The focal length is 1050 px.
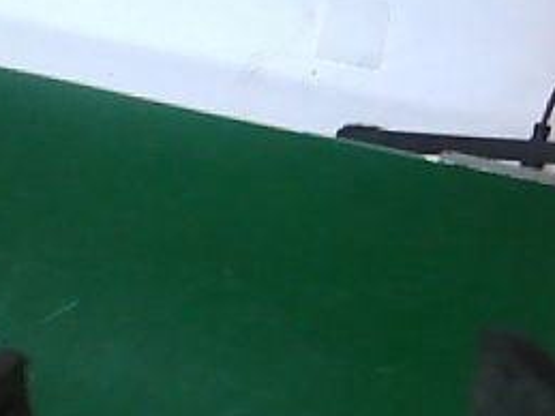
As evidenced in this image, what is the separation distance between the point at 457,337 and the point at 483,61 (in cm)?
17.6

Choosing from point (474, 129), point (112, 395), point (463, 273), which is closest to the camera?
point (112, 395)

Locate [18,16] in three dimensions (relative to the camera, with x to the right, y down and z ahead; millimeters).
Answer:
(-119, -88, 475)

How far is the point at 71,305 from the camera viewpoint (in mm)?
338

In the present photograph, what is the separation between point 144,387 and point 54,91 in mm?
116

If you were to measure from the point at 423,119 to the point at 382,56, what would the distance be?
37 millimetres

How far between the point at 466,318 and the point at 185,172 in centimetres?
10.6

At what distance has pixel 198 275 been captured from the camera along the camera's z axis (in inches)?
13.51

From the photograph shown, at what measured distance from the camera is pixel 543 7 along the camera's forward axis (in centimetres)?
48.7

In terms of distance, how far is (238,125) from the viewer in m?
0.369

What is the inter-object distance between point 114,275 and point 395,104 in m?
0.169

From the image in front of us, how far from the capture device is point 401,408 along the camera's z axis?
324 mm

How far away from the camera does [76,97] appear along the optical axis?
0.374 metres

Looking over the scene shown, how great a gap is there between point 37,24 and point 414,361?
0.246 m

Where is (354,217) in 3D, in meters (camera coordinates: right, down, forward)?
(0.026, 0.003, 0.353)

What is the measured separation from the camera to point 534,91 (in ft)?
1.520

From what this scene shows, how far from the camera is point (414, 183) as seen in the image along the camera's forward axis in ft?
1.178

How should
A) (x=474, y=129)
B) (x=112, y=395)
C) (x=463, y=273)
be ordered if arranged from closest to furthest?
(x=112, y=395) → (x=463, y=273) → (x=474, y=129)

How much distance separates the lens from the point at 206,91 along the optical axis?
18.03 inches

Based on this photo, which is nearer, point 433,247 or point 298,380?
point 298,380

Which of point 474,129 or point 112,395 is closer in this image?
point 112,395

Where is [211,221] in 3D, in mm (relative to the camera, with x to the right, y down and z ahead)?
(-22, 5, 352)

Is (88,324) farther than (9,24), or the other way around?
(9,24)
